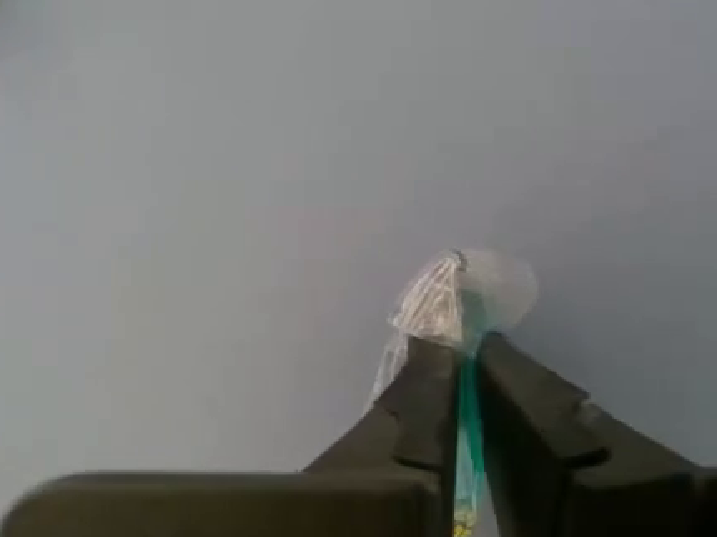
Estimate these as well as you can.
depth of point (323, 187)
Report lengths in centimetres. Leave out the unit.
13.2
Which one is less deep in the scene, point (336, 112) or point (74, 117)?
point (336, 112)
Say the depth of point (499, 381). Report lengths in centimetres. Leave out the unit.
8.0
